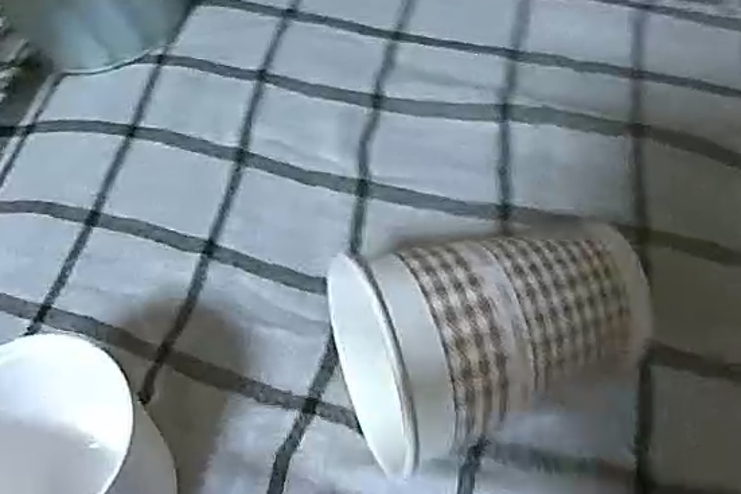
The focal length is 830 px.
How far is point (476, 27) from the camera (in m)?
0.39
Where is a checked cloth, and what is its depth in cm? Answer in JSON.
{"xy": [433, 46], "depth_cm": 39.2}
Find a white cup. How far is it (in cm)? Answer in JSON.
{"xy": [45, 435], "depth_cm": 25.3}
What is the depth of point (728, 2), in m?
0.37
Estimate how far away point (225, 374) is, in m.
0.30
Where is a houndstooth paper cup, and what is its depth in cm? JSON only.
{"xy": [448, 337], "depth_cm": 22.7}
